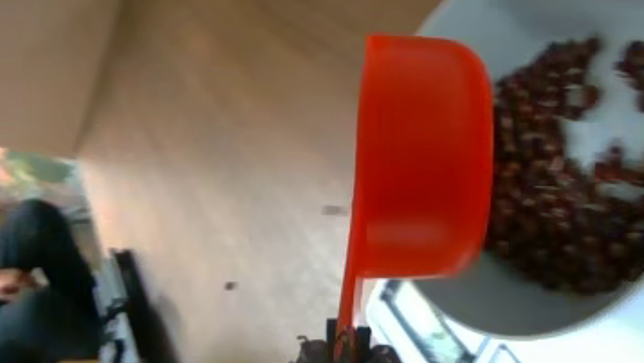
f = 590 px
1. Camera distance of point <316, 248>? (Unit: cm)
39.8 centimetres
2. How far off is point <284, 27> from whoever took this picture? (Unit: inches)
18.8 inches
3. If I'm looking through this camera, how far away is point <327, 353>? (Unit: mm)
88 millimetres
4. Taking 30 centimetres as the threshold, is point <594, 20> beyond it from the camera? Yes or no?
No
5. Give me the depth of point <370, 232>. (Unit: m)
0.108 metres
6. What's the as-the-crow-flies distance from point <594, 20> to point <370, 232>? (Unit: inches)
5.5 inches
